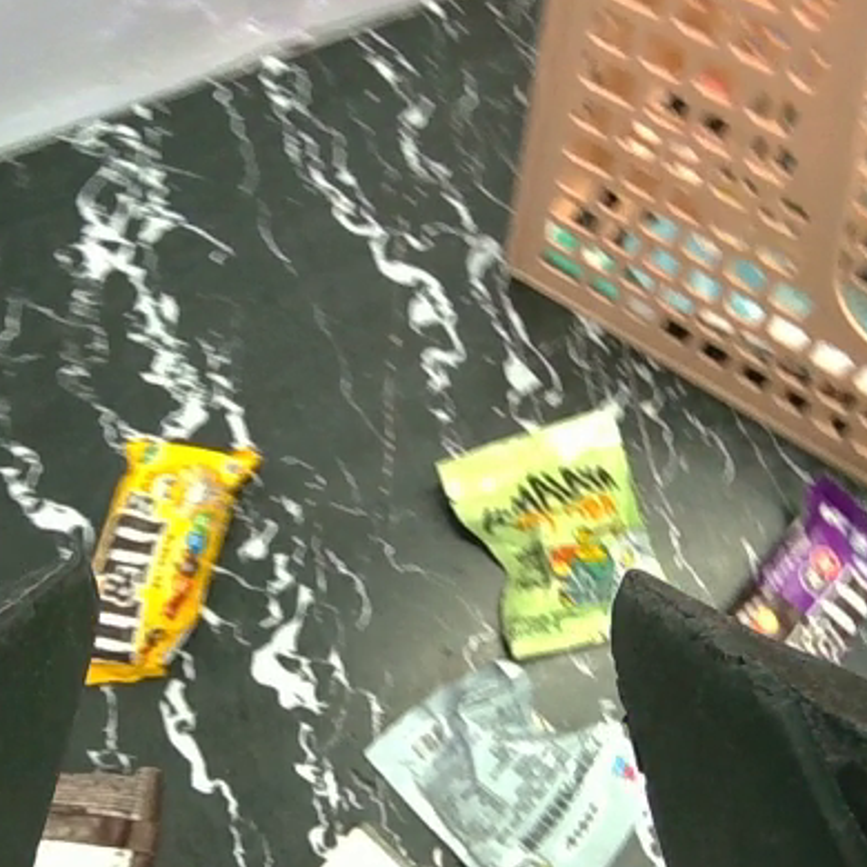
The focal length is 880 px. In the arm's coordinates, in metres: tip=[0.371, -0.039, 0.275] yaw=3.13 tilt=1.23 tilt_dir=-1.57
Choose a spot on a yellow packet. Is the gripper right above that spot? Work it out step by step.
Yellow packet: at (170, 512)
Where the gripper would land: (383, 726)
Offset right in the picture ≈ -0.098 m
Offset up in the picture ≈ 0.094 m
Picture right, in the arm's axes = (cos(yaw), sin(yaw)) = (cos(3.13), sin(3.13)) = (-1.000, 0.012)
Picture up, in the arm's axes = (-sin(yaw), cos(yaw)) = (-0.012, -1.000)
Move = offset right × picture right + offset up × picture up = -0.098 × (-1.000, 0.012) + 0.094 × (-0.012, -1.000) = (0.097, -0.095) m
Goal = tip + move = (0.371, -0.039) + (0.097, -0.095) = (0.468, -0.134) m
Distance to move = √(0.097² + (-0.095)²) = 0.136 m
Lined up (within 0.02 m)? 0.136 ≥ 0.02, so no
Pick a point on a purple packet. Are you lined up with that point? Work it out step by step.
Purple packet: at (836, 563)
Where the gripper would land: (383, 726)
Offset right in the picture ≈ 0.197 m
Offset up in the picture ≈ 0.065 m
Picture right, in the arm's axes = (cos(yaw), sin(yaw)) = (cos(3.13), sin(3.13)) = (-1.000, 0.012)
Picture up, in the arm's axes = (-sin(yaw), cos(yaw)) = (-0.012, -1.000)
Move = offset right × picture right + offset up × picture up = 0.197 × (-1.000, 0.012) + 0.065 × (-0.012, -1.000) = (-0.198, -0.063) m
Goal = tip + move = (0.371, -0.039) + (-0.198, -0.063) = (0.173, -0.102) m
Distance to move = √((-0.198)² + (-0.063)²) = 0.208 m
Lined up (within 0.02 m)? 0.208 ≥ 0.02, so no
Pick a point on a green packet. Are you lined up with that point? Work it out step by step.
Green packet: at (545, 496)
Where the gripper would land: (383, 726)
Offset right in the picture ≈ 0.076 m
Offset up in the picture ≈ 0.101 m
Picture right, in the arm's axes = (cos(yaw), sin(yaw)) = (cos(3.13), sin(3.13)) = (-1.000, 0.012)
Picture up, in the arm's axes = (-sin(yaw), cos(yaw)) = (-0.012, -1.000)
Move = offset right × picture right + offset up × picture up = 0.076 × (-1.000, 0.012) + 0.101 × (-0.012, -1.000) = (-0.077, -0.100) m
Goal = tip + move = (0.371, -0.039) + (-0.077, -0.100) = (0.294, -0.139) m
Distance to move = √((-0.077)² + (-0.100)²) = 0.126 m
Lined up (within 0.02 m)? 0.126 ≥ 0.02, so no
